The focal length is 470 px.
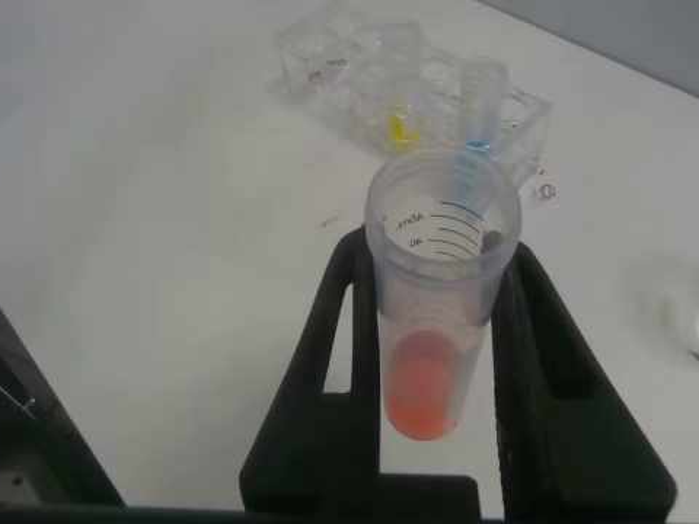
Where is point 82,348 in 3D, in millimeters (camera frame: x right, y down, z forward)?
(-201, 66, 375)

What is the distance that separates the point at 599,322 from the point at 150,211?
1.273ft

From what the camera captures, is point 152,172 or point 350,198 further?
point 152,172

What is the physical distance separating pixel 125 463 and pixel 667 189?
46.2 centimetres

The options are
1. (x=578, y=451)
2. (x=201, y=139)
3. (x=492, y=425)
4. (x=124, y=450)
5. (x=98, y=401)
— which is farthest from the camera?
(x=201, y=139)

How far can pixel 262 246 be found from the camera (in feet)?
1.33

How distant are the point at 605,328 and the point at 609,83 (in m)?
0.27

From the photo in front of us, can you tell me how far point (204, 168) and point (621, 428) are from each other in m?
0.45

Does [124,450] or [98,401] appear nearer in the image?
[124,450]

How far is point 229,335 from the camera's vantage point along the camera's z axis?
0.36 meters

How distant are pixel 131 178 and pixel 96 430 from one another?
9.37 inches

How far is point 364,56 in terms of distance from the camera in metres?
0.53

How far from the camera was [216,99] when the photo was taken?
20.54 inches

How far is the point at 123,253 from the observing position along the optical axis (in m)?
0.42

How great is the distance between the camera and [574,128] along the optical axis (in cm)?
42.5

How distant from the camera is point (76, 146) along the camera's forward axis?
51.2 centimetres

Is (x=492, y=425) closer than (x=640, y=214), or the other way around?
(x=492, y=425)

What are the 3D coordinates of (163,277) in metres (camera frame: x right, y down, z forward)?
(-0.151, 0.013, 0.403)

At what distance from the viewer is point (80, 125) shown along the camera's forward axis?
530 mm

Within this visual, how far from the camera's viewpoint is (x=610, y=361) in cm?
30.9

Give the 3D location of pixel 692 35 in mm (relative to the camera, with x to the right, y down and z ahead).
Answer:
(308, -204, 396)

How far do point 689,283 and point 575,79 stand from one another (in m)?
0.24

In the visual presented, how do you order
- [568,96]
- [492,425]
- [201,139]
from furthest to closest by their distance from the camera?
[201,139] > [568,96] > [492,425]
